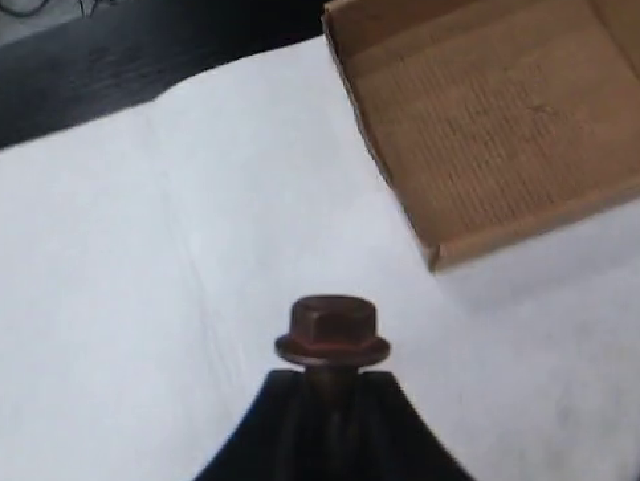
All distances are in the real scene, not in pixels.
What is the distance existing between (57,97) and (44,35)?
4.8 centimetres

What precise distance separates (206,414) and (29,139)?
19.2cm

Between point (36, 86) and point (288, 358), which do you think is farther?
point (36, 86)

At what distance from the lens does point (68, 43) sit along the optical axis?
0.401 m

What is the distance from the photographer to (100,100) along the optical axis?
0.385m

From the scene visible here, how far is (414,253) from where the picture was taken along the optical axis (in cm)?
33.5

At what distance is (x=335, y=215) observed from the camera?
345mm

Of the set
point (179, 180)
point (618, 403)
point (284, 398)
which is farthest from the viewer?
point (179, 180)

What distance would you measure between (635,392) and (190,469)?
210 mm

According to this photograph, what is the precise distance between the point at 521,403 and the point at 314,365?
22.8 centimetres

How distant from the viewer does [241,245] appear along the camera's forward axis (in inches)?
13.60

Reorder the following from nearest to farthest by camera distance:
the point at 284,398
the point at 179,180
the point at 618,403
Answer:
1. the point at 284,398
2. the point at 618,403
3. the point at 179,180

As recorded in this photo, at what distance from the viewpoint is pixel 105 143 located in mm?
374

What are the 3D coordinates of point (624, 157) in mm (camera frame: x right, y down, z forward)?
(156, -43, 337)

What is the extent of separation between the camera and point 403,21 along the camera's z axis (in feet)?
1.208

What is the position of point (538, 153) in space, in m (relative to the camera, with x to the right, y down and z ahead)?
(0.114, -0.046, 0.342)

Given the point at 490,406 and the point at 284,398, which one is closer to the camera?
the point at 284,398

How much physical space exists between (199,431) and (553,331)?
0.176 m

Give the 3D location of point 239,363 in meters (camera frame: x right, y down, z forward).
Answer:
(-0.040, 0.061, 0.326)

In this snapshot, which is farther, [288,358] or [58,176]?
[58,176]

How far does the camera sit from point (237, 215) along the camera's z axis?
351 millimetres

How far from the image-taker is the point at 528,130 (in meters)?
0.347

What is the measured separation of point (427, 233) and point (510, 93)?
0.093 metres
